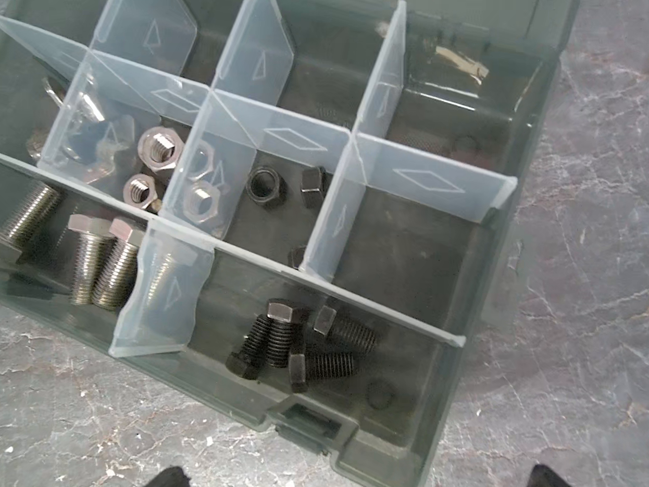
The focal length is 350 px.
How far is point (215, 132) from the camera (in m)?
0.18
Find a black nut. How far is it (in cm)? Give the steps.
Pixel: (266, 185)
Opposite edges: (251, 172), (282, 203)
Apparent span = √((282 - 251)² + (203 - 172)²) = 44 px
Actual span ≈ 2.5 cm
Distance = focal length · actual span / apparent span = 350 · 2.5 / 44 = 19.9 cm
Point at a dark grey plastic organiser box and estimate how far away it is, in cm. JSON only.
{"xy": [259, 70], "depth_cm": 19.4}
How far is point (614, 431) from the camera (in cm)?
17.7
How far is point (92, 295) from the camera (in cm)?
20.7
